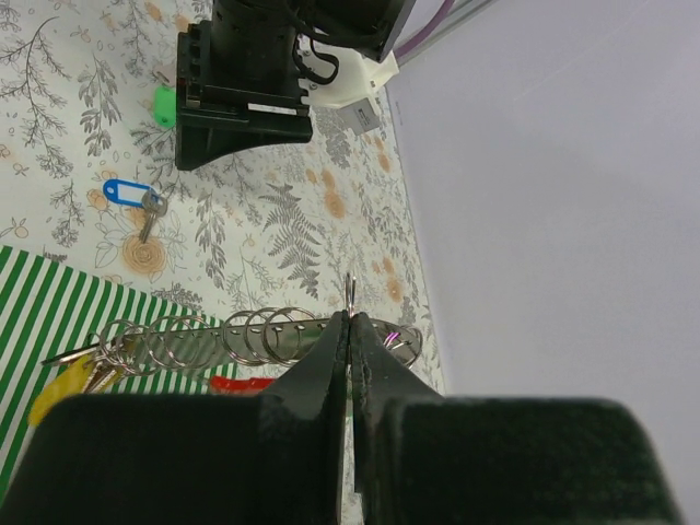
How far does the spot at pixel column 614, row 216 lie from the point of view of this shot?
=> 25.2 in
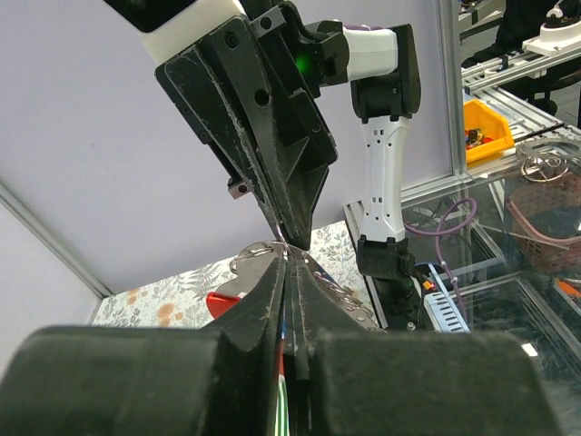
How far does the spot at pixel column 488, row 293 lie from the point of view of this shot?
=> 23.7 in
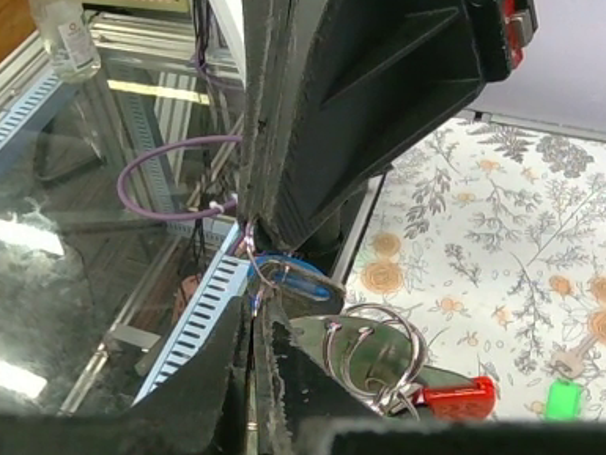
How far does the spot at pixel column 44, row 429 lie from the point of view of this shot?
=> 1.3 in
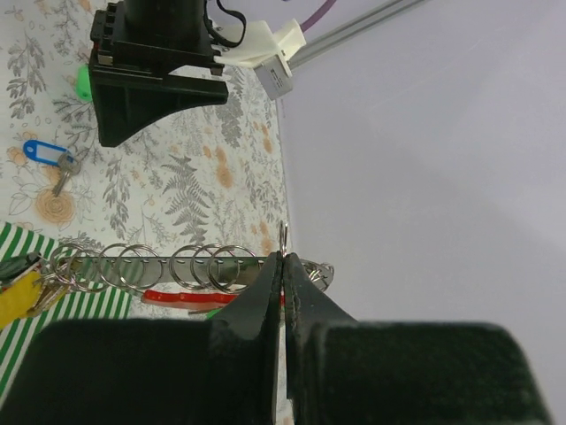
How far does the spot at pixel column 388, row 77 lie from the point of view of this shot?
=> 31.9 in
